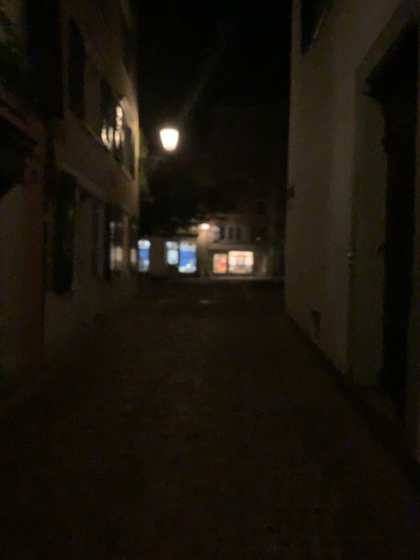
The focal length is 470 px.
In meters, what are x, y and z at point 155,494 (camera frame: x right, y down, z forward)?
(-0.33, 1.34, 2.88)

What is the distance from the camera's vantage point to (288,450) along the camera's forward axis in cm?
344

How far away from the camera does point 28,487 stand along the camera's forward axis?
2900 millimetres

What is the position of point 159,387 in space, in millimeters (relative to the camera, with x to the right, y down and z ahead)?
(-506, 1161, 4844)

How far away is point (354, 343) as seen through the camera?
4.52m

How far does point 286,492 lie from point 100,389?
242 centimetres

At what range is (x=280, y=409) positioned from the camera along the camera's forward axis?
4254 mm

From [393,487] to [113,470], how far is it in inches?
70.7

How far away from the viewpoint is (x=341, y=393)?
4.66m

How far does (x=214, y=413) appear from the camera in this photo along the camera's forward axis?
13.6ft

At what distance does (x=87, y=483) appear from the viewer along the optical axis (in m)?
2.97

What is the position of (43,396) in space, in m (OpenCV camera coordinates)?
(-1.56, 1.15, 4.47)

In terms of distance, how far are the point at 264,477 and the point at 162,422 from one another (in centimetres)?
118

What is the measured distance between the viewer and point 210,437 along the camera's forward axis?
3670 mm

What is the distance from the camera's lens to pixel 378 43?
391 cm
